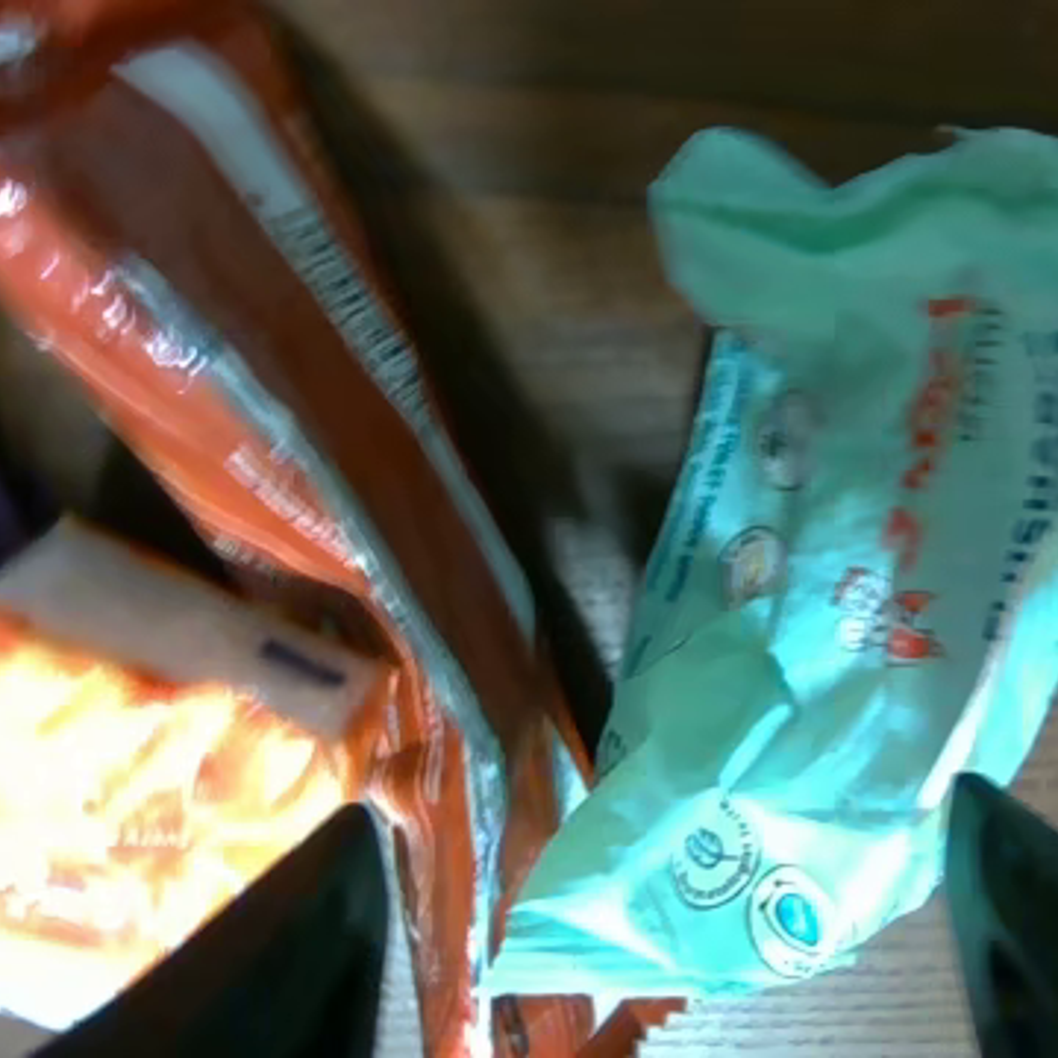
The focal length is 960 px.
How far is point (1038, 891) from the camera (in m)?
0.071
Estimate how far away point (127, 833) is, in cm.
11.7
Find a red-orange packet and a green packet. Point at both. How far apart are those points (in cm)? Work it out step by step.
Red-orange packet: at (80, 127), depth: about 9.6 cm
Green packet: at (936, 298), depth: about 11.3 cm
Difference in the image plane: about 9.3 cm
Depth difference = 11.3 - 9.6 = 1.7 cm
Total distance = sqrt(difference in the image plane^2 + depth difference^2) = sqrt(9.3^2 + 1.7^2) = 9.5 cm
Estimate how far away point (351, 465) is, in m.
0.102
